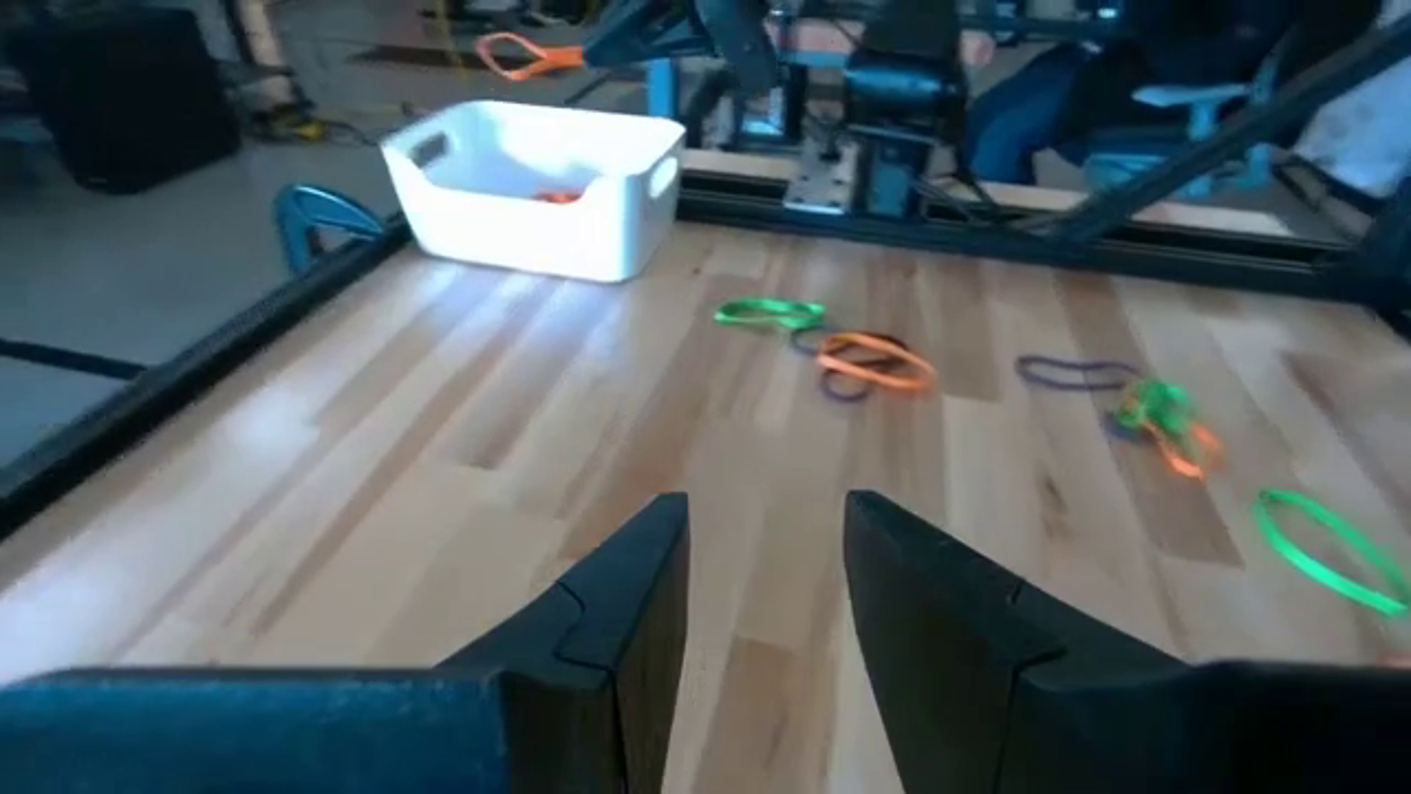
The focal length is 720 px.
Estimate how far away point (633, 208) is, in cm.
48.6
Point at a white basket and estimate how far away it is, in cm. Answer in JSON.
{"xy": [492, 153], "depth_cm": 61.3}
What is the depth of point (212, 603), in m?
0.289
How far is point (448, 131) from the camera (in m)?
0.578
